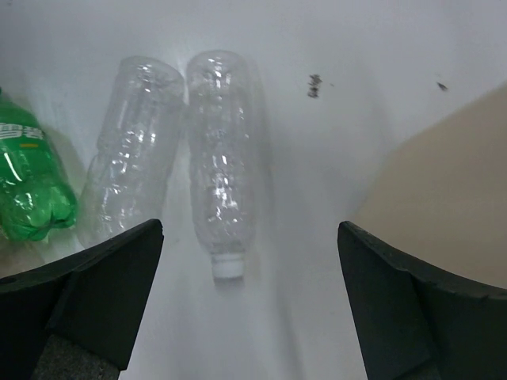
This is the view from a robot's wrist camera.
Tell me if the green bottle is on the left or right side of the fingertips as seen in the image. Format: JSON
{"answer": "left"}

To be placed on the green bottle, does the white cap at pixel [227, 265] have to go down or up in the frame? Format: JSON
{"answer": "up"}

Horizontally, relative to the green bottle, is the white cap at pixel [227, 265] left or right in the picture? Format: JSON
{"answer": "right"}

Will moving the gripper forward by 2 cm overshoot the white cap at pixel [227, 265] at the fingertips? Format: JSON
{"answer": false}

